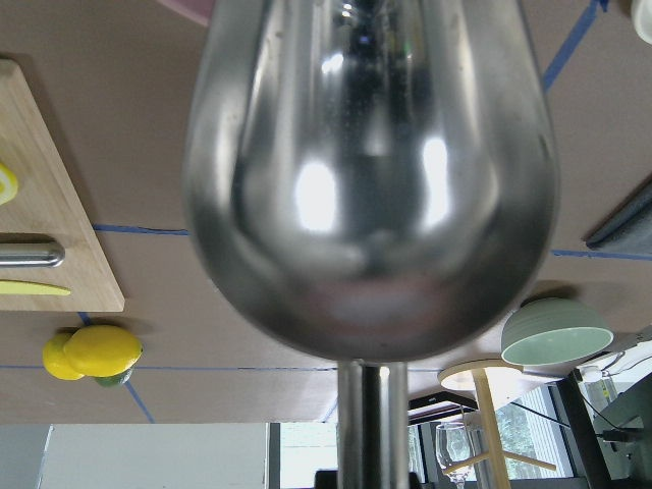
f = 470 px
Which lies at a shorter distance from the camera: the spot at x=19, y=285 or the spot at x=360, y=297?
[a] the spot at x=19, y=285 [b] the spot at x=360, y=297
b
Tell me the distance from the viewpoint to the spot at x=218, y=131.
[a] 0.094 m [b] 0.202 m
a
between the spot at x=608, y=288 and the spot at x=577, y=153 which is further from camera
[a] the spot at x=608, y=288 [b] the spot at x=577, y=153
a
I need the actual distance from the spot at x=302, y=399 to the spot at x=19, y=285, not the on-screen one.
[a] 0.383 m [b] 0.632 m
b
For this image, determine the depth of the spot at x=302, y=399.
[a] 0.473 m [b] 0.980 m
b
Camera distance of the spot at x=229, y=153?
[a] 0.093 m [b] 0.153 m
a
